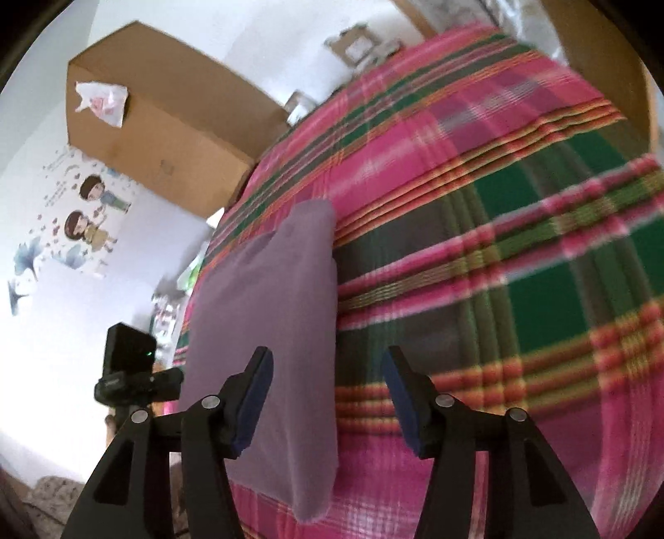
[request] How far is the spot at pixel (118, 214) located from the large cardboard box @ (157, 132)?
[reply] 72.5 cm
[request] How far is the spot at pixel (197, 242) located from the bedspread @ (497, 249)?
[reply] 195.3 cm
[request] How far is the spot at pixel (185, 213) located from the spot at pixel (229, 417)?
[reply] 199.0 cm
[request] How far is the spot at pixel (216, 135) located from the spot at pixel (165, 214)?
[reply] 86.3 cm
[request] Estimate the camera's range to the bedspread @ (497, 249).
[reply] 11.2 cm
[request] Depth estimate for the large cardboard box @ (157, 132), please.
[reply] 92.7 cm
